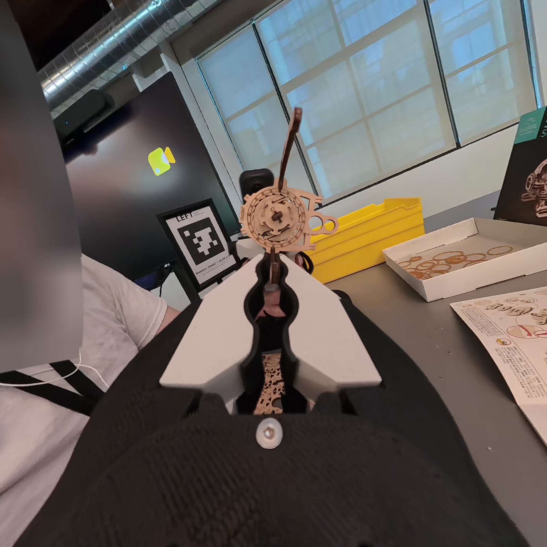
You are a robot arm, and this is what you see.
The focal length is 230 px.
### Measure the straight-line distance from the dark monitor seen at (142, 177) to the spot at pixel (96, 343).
1.47 m

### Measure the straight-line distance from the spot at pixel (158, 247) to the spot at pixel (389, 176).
2.56 m

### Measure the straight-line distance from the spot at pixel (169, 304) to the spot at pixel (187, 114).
2.08 m

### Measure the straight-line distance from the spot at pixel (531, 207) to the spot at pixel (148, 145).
1.72 m

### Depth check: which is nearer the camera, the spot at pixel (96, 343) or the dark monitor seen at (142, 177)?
the spot at pixel (96, 343)

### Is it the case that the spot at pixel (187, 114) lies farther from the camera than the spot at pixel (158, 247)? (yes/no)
no

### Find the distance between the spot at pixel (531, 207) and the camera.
0.32 m

